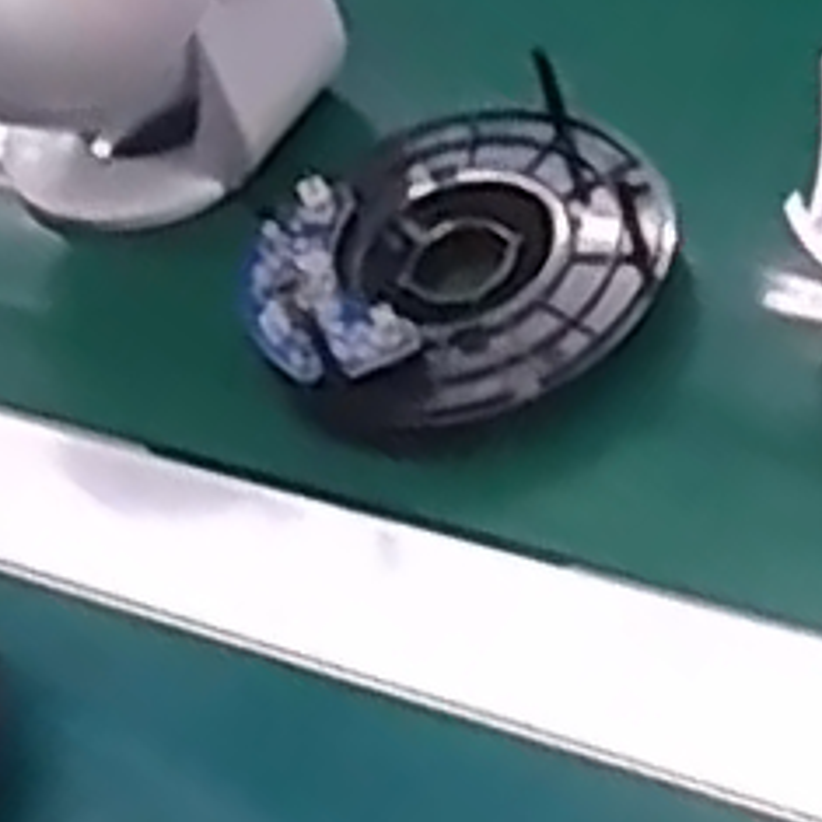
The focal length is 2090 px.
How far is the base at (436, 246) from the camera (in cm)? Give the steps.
Edges: (272, 374), (653, 169)
True size ≈ 10.5 cm
Apparent size = √((653 − 272)² + (374 − 169)²) = 433 px
Depth = focal length × true size ÷ apparent size = 2090 × 10.5 ÷ 433 = 50.7 cm
